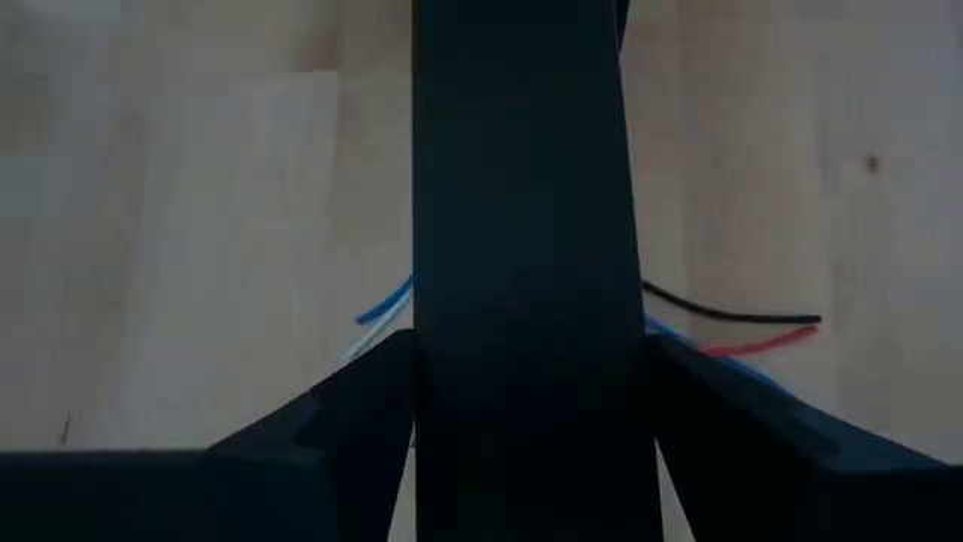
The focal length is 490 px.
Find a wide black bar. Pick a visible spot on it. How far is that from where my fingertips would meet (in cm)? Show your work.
Where the fingertips would meet: at (528, 356), depth ≈ 10.9 cm
Wide black bar: at (536, 459), depth ≈ 9.1 cm
Forward = object depth - fingertip depth = 9.1 - 10.9 = -1.8 cm
Right of the fingertips ≈ 0.0 cm
Down from the fingertips ≈ 1.6 cm
Distance = √(forward² + right² + down²) = √((-1.8)² + 0.0² + 1.6²) = 2.4 cm
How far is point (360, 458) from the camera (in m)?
0.07
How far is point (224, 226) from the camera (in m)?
0.21
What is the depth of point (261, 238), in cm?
20.8
